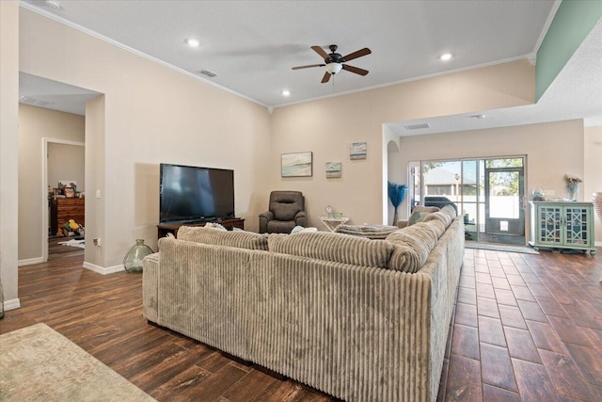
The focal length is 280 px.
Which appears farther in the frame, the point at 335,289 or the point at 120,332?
the point at 120,332

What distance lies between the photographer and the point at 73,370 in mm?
1709

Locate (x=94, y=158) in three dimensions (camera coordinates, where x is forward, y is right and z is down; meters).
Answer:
(3.95, -2.86, -0.59)

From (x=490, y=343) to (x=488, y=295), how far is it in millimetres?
1137

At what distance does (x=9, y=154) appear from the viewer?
2654 mm

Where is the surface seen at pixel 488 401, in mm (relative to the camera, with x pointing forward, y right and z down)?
(1480, 977, 1043)

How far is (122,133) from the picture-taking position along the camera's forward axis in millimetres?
3949

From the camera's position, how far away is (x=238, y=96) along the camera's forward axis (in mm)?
5820

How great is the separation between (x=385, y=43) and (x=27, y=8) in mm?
4187

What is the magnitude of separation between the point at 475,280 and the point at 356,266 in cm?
294

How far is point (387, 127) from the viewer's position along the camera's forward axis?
18.4 ft

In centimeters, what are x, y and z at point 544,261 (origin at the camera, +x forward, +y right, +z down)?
(444, 379, 94)

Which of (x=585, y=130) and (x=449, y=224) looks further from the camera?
(x=585, y=130)

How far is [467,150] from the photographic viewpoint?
19.7ft

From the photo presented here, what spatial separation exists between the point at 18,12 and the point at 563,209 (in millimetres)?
7888

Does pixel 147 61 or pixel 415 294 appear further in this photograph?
pixel 147 61

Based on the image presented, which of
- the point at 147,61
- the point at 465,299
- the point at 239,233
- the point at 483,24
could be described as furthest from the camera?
the point at 147,61

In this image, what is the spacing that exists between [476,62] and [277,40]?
10.3 ft

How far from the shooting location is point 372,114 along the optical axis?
5500 mm

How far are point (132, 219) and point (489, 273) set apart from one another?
198 inches

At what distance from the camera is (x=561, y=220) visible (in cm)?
500

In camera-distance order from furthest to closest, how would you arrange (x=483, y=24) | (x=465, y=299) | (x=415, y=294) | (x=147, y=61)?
(x=147, y=61) → (x=483, y=24) → (x=465, y=299) → (x=415, y=294)

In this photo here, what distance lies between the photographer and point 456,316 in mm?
2520
